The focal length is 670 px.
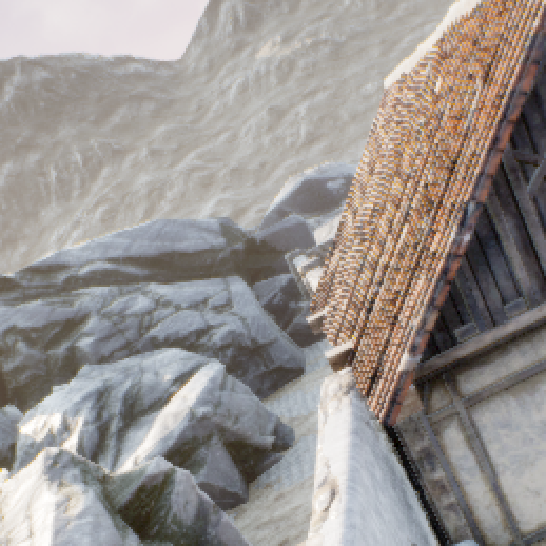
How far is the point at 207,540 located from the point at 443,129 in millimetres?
6186

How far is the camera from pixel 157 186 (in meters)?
78.4

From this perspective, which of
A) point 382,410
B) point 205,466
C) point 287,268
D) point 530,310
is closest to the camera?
point 382,410

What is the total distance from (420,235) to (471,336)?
114cm

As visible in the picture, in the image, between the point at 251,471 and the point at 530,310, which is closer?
the point at 530,310

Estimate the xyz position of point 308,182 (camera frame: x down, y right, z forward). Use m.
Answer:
(-4.10, 1.77, 34.97)

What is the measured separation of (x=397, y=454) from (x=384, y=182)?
4.00 m

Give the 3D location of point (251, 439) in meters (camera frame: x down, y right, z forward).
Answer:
(3.77, -0.47, 14.70)

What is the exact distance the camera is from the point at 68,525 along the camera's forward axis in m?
7.38

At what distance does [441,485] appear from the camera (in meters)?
6.89

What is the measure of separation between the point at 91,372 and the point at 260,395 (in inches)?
202

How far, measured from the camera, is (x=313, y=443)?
14.9 meters

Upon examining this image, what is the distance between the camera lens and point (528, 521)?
6.94 meters

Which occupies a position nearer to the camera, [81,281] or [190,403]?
[190,403]

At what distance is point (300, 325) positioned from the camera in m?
24.7

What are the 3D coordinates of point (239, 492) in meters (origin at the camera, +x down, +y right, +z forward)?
(4.56, -0.70, 13.34)

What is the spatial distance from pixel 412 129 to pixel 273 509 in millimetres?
7302

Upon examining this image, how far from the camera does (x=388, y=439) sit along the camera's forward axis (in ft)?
25.0

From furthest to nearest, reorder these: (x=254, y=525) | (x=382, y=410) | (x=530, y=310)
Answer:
1. (x=254, y=525)
2. (x=530, y=310)
3. (x=382, y=410)

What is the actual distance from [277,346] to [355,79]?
67.1m

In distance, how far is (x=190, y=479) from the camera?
31.9 ft

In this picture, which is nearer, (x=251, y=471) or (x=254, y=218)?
(x=251, y=471)

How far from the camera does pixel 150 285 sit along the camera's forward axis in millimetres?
24329
